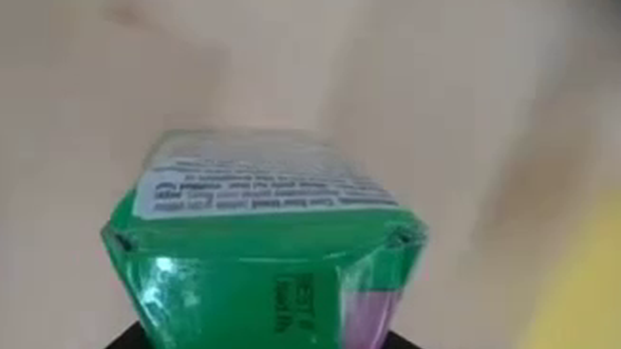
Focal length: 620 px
- farther from camera: pixel column 350, row 336 than pixel column 416, row 207?
A. No B. Yes
- A. No
- What's the depth to pixel column 585, row 105?
A. 8.5 cm B. 16.2 cm C. 30.9 cm D. 4.4 cm
- C. 30.9 cm
- How long would a straight line from pixel column 350, row 336 to pixel column 54, row 67 be?
A. 18.9 cm B. 9.3 cm C. 38.4 cm
- A. 18.9 cm
- is pixel column 380, row 247 more distant from the lens than pixel column 54, row 67
A. Yes B. No
- B. No
- What's the z-distance of pixel column 487, row 327 from the camera?
A. 34.4 cm B. 52.1 cm
- A. 34.4 cm
- How far are pixel column 380, row 247 and pixel column 487, row 327 from each other?
A. 29.0 cm B. 55.3 cm C. 105.4 cm
- A. 29.0 cm
